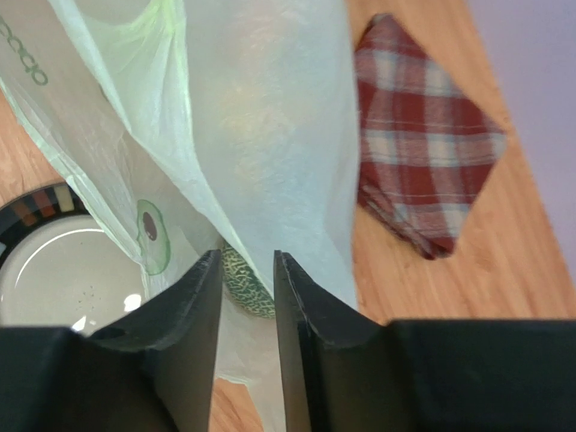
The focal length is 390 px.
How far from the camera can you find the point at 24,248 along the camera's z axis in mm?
331

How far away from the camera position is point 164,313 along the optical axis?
3.30 inches

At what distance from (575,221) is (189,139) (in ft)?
1.961

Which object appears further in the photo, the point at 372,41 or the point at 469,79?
the point at 469,79

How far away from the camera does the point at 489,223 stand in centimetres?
57.7

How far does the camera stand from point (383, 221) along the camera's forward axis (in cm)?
50.2

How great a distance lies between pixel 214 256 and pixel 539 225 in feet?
2.050

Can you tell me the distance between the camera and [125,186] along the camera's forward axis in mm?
266

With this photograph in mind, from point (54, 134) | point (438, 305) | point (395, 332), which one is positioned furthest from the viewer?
point (438, 305)

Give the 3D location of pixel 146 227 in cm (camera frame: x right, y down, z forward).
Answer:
(-10.5, 0.8, 27.6)

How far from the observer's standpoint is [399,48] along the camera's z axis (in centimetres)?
47.5

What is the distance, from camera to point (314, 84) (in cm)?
31.7

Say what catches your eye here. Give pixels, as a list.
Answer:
- netted grey-green melon (245, 284)
- bag (278, 144)

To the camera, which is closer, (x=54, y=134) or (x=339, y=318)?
(x=339, y=318)

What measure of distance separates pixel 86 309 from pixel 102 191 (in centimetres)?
18.1

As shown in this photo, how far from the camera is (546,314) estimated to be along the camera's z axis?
61.7cm

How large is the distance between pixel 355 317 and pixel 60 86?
0.242 meters

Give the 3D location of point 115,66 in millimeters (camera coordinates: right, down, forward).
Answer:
(-99, -86, 213)
